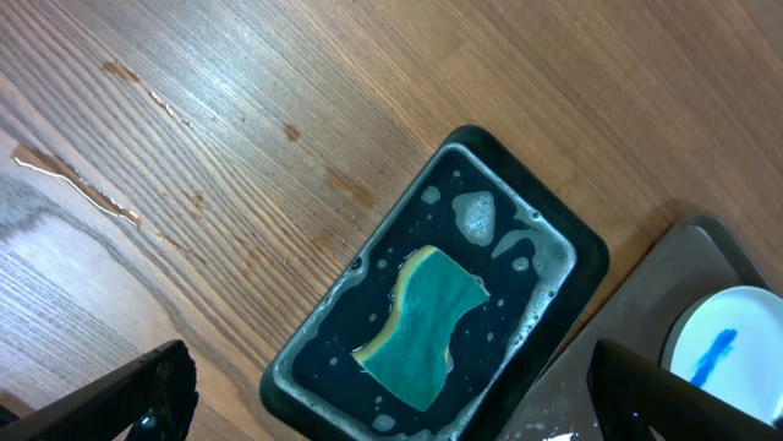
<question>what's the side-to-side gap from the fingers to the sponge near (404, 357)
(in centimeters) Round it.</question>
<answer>Seen from the wrist camera, the sponge near (404, 357) is offset from the fingertips by 1 centimeter right.</answer>
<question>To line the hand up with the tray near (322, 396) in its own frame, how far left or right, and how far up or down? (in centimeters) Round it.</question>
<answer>The sideways and vertical offset from the gripper's axis to the tray near (322, 396) is 6 centimeters left and 20 centimeters down.</answer>
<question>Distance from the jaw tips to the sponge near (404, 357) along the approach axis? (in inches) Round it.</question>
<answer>Looking down the gripper's axis, the fingertips are behind the sponge near (404, 357) by 7 inches.</answer>
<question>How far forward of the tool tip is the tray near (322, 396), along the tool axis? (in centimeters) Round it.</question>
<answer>Depth-wise, along the approach, the tray near (322, 396) lies in front of the fingers by 16 centimeters.</answer>
